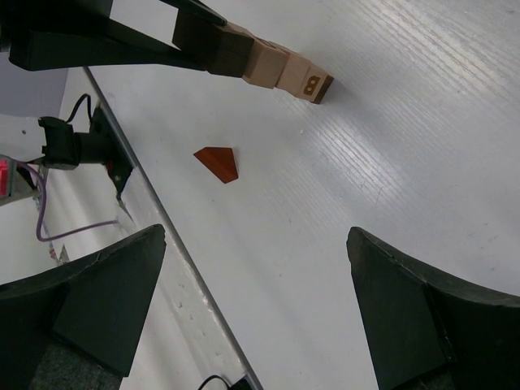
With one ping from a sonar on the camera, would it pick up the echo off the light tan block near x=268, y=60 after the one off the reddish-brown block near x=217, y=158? No
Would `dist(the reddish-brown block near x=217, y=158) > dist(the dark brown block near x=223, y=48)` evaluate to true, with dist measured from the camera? Yes
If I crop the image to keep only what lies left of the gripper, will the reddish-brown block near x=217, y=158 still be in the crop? Yes
